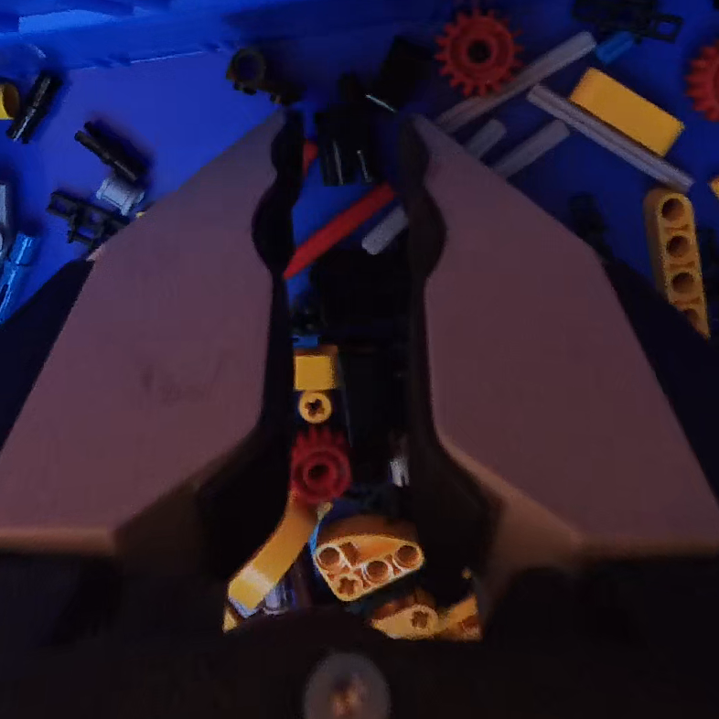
the red axle at column 337, row 230 depth value: 6 inches.
d(the surface at column 466, row 496, the red axle at column 337, row 230): 4 inches.
the surface at column 72, row 193 range from camera: 6 inches.
